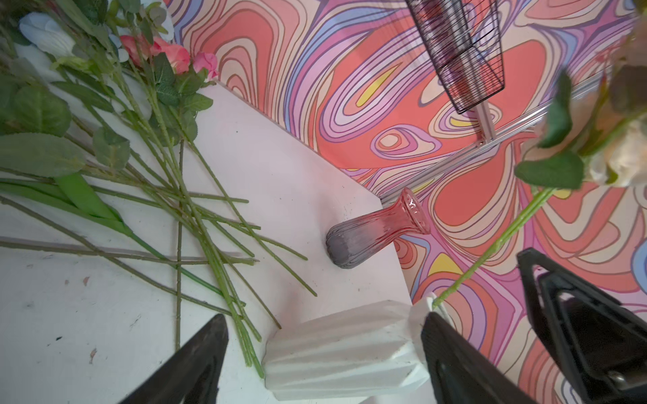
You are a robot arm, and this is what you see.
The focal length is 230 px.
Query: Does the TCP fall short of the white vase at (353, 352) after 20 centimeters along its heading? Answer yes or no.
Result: no
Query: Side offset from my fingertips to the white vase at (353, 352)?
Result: right 3.1 centimeters
